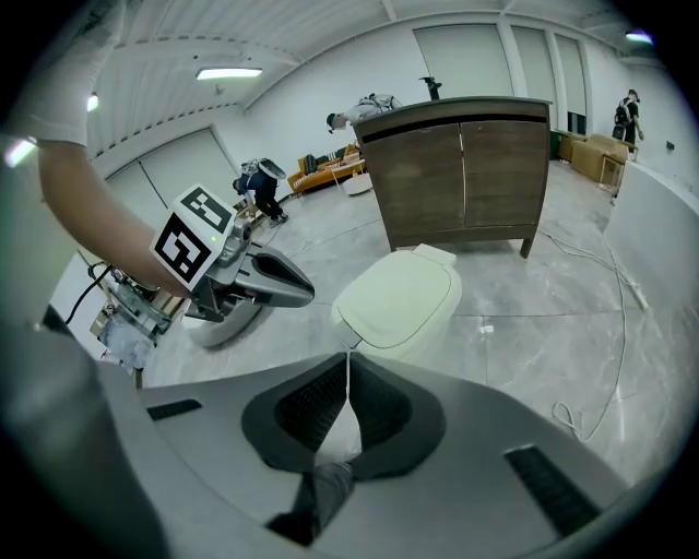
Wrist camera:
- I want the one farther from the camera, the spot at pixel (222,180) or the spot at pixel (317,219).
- Between the spot at pixel (317,219) and the spot at pixel (222,180), the one that lies farther from the camera is the spot at pixel (222,180).
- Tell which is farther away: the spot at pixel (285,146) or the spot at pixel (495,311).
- Measured from the camera, the farther of the spot at pixel (285,146) and the spot at pixel (495,311) is the spot at pixel (285,146).
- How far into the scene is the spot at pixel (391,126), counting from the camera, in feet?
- Relative to the camera, the spot at pixel (391,126) sits at a depth of 1.5 ft.
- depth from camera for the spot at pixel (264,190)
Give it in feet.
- Measured from the camera, the spot at pixel (264,190) is 7.0 ft away.
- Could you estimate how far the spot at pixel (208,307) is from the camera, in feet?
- In camera coordinates, the spot at pixel (208,307) has a depth of 0.5 ft.
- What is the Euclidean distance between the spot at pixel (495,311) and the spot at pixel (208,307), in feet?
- Going straight from the spot at pixel (495,311) to the spot at pixel (208,307) covers 2.9 ft.
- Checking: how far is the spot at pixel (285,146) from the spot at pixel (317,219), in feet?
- Taking depth into account, the spot at pixel (285,146) and the spot at pixel (317,219) are 10.0 ft apart.
